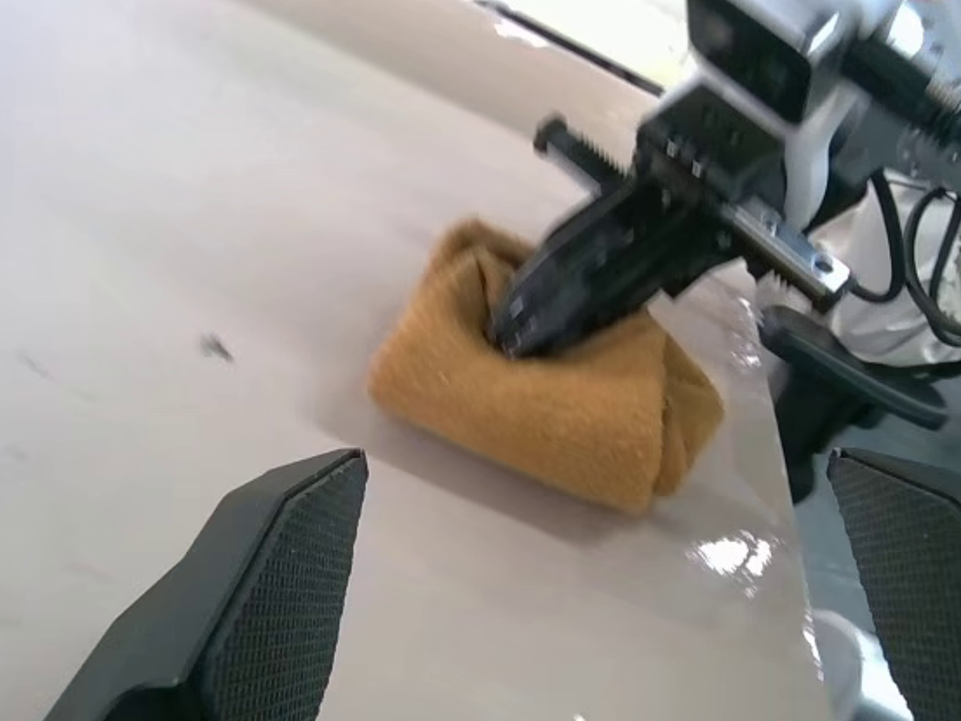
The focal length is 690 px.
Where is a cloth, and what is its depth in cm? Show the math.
Location: (610, 420)
Edges: (412, 301), (693, 462)
Apparent size = sqrt((693 - 412)**2 + (462 - 301)**2) = 324 px
Real size ~ 8.9 cm
Depth = focal length * real size / apparent size = 690 * 8.9 / 324 = 19.0 cm
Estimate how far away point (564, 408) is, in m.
0.174
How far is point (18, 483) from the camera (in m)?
0.125
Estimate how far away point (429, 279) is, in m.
0.194
